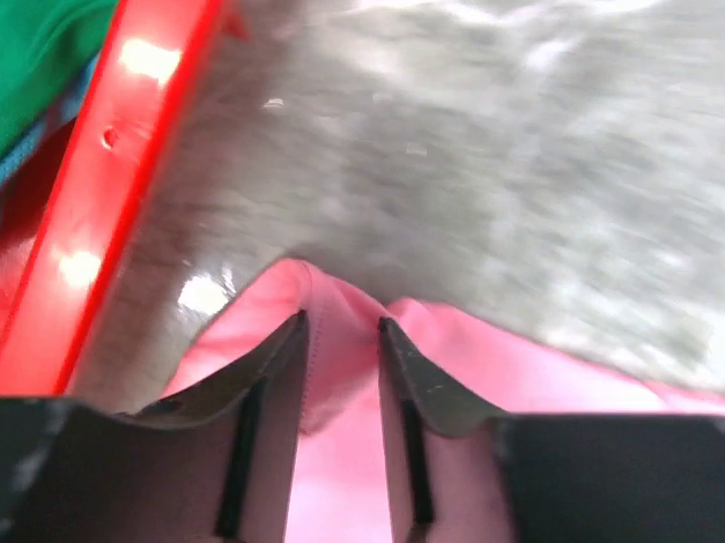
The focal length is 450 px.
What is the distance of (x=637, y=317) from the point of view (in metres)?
0.19

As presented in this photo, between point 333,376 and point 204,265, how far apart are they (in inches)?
2.45

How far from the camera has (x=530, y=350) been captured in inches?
7.31

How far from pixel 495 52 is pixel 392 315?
0.10 metres

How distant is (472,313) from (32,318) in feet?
0.47

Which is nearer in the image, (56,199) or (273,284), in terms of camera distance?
(56,199)

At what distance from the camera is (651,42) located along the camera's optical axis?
6.28 inches

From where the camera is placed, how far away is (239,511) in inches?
2.67

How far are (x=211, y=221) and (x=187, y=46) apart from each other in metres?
0.09

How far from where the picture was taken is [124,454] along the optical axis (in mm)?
41

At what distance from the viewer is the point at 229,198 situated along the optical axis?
0.510ft

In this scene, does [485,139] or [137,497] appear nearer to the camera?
[137,497]

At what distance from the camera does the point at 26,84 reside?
11.0 centimetres

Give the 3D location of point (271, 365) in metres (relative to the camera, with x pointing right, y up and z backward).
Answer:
(-0.020, -0.020, -0.098)

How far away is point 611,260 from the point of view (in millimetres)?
181

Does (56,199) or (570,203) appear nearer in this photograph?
(56,199)

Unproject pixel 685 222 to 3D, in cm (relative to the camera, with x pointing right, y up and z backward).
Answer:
(13.0, 2.0, -18.1)
